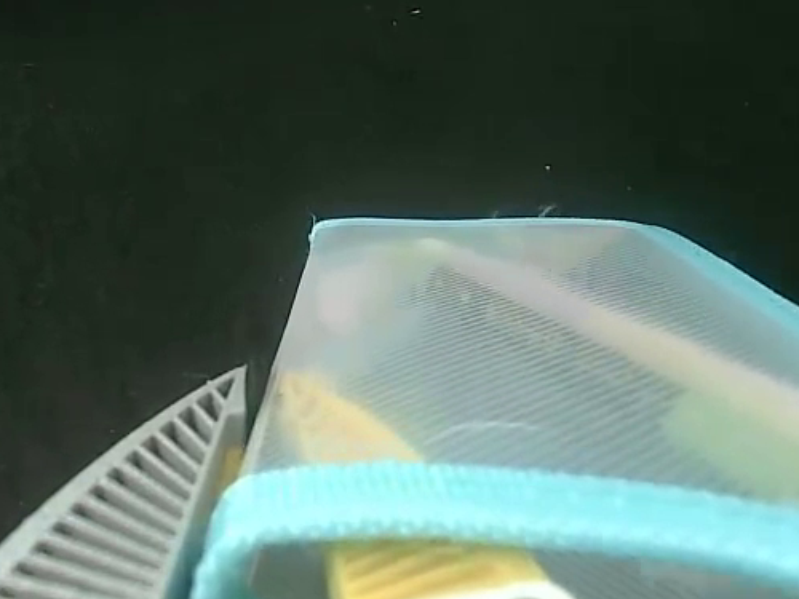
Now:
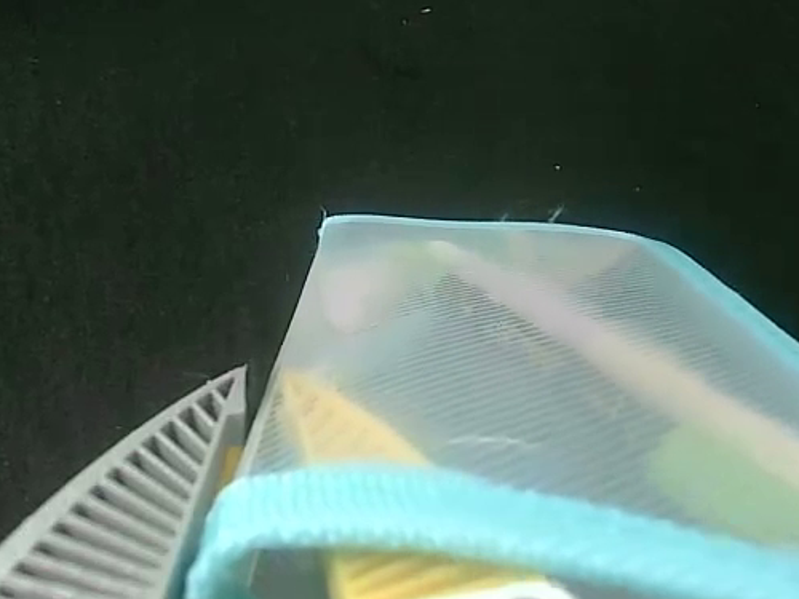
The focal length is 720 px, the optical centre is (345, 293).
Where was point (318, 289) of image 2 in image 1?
[312, 291]
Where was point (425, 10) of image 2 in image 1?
[415, 11]
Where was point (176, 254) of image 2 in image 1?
[171, 257]
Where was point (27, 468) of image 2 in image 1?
[24, 471]
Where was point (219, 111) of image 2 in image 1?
[213, 114]
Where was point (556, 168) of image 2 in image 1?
[548, 170]
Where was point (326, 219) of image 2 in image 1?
[316, 224]
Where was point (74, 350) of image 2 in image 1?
[69, 353]
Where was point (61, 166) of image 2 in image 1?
[55, 170]
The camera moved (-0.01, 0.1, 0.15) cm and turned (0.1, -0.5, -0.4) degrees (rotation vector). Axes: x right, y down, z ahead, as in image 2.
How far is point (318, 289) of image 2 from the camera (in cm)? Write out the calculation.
Same point in image 1: (312, 291)
Lens distortion: small
With the camera's turn undone = (312, 291) rotated by (-0.1, 0.5, 0.4) degrees = (318, 292)
Disparity in y = 292 - 289 = 3 px, too small to triangulate
Estimated depth ~ 21.3 cm
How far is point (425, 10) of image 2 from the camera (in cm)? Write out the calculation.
Same point in image 1: (415, 11)
Lens distortion: small
With the camera's turn undone = (415, 11) rotated by (-0.1, 0.5, 0.4) degrees = (423, 13)
Disparity in y = 13 - 10 = 3 px, too small to triangulate
Estimated depth ~ 21.7 cm
